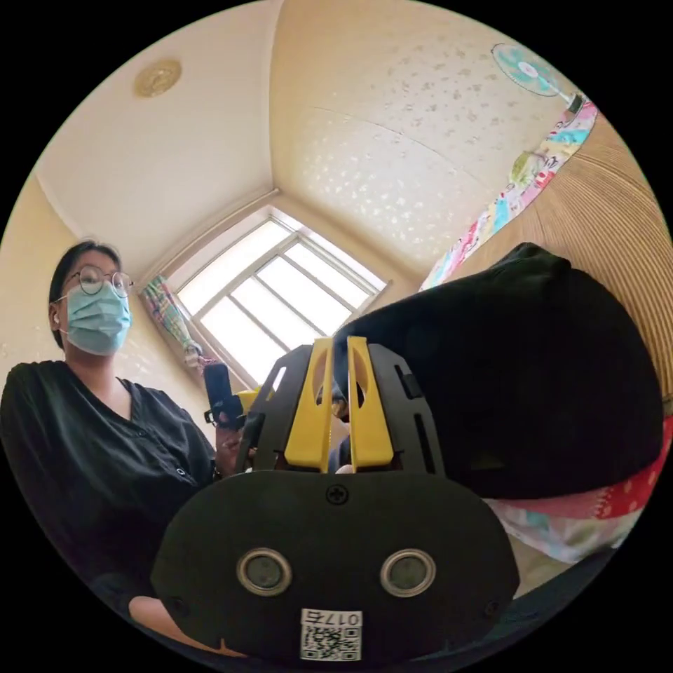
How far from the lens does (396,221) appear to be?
1.91 metres

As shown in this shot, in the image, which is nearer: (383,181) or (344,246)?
(383,181)

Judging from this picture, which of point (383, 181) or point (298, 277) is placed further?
point (298, 277)

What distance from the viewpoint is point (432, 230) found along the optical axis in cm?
170.5

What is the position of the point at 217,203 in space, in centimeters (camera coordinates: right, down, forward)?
(-172.8, -206.7, 220.3)

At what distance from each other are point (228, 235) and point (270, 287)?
1.18 meters

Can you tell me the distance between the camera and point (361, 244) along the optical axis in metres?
2.51

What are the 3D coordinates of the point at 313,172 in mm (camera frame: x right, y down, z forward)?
(-270, -2217, 2010)

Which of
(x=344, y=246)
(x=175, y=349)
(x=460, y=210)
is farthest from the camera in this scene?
(x=344, y=246)

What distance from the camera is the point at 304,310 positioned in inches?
95.81

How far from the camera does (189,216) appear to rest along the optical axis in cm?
200.2

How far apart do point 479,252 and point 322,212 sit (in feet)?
8.05

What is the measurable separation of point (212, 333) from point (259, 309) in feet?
2.23

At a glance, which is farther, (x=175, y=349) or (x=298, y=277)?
(x=298, y=277)

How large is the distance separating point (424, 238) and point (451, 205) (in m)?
0.52

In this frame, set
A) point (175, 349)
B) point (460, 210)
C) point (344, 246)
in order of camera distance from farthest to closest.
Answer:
point (344, 246) → point (175, 349) → point (460, 210)

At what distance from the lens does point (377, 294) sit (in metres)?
2.31

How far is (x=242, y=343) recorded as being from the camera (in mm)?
2253

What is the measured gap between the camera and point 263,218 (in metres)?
2.78

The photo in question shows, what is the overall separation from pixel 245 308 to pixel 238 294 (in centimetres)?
27.8

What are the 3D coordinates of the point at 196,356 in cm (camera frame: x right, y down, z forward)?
(-144.2, 14.4, 178.5)

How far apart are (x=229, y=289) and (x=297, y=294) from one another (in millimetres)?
960

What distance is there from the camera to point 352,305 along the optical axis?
8.249 ft
